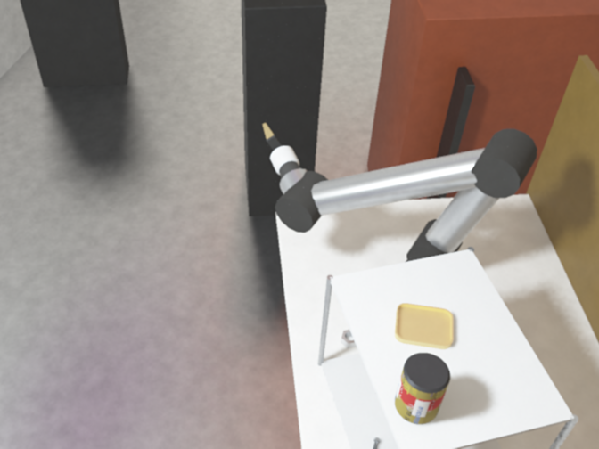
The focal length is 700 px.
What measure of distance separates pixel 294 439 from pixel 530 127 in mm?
1487

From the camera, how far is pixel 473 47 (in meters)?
2.458

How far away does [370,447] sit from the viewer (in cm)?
145.6

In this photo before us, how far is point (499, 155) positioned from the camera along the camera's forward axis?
54.09 inches

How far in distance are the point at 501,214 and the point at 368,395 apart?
0.708m

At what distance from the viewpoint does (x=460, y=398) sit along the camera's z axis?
3.943 ft

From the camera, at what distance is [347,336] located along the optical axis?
5.423 feet

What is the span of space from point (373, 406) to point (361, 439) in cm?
8.3

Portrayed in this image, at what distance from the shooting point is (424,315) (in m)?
1.315

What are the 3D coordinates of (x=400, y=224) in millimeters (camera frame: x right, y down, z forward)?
(275, -1, 1917)

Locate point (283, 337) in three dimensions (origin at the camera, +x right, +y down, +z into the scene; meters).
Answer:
(-0.062, 0.446, 2.751)

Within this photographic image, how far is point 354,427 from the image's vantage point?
1.486 m

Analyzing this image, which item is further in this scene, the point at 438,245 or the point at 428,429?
the point at 438,245

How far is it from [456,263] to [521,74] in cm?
139.6

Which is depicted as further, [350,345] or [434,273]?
[350,345]

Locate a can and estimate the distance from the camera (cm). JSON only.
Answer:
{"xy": [422, 387], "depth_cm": 108.8}

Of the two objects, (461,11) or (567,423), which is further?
(461,11)

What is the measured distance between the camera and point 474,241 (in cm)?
188.2

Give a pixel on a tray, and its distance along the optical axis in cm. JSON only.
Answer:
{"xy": [423, 326], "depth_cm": 129.8}
